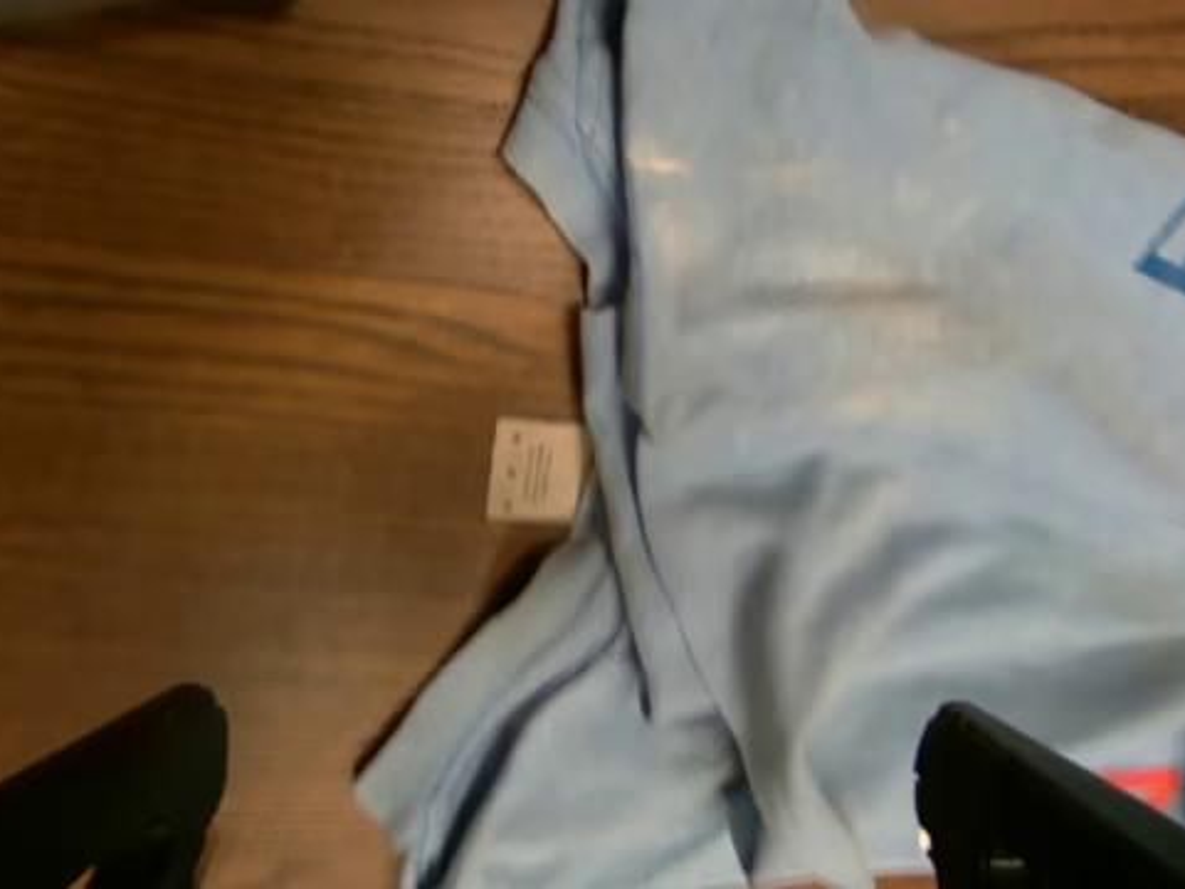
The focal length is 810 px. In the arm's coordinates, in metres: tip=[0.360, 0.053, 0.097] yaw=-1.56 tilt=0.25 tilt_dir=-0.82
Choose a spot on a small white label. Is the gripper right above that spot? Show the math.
Small white label: pixel (532, 470)
Going straight down, the gripper lands at: (493, 460)
Gap right in the picture: about 0.010 m
Gap up in the picture: about -0.003 m
Picture right, in the arm's axes = (cos(yaw), sin(yaw)) = (cos(-1.56), sin(-1.56)) = (0.011, -1.000)
Picture up, in the arm's axes = (-sin(yaw), cos(yaw)) = (1.000, 0.011)
Move = gap right * picture right + gap up * picture up = 0.010 * (0.011, -1.000) + (-0.003) * (1.000, 0.011) = (-0.003, -0.010) m
New position = tip + move = (0.360, 0.053) + (-0.003, -0.010) = (0.357, 0.043) m
Length of the move = sqrt((-0.003)^2 + (-0.010)^2) = 0.010 m
Lined up (within 0.02 m)? 0.010 < 0.02, so yes
